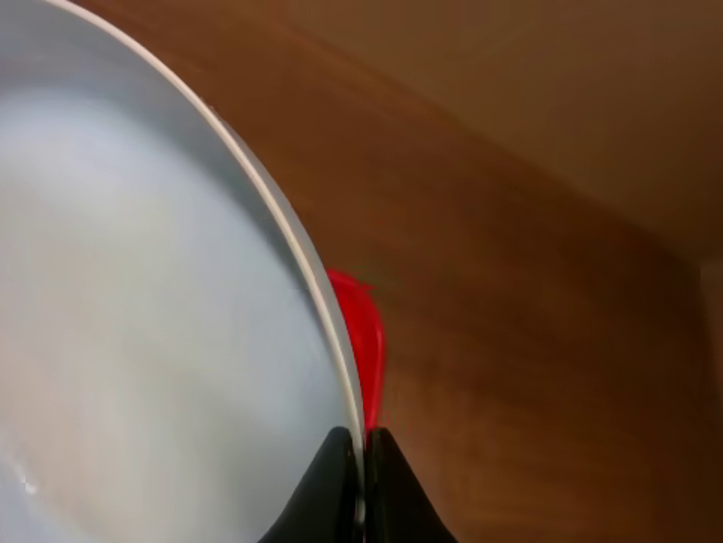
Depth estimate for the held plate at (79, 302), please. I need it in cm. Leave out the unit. 11.4
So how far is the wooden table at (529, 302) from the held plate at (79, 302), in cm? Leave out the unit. 46.4
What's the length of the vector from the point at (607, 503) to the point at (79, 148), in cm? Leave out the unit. 54.7
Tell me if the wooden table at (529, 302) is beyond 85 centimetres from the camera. No.
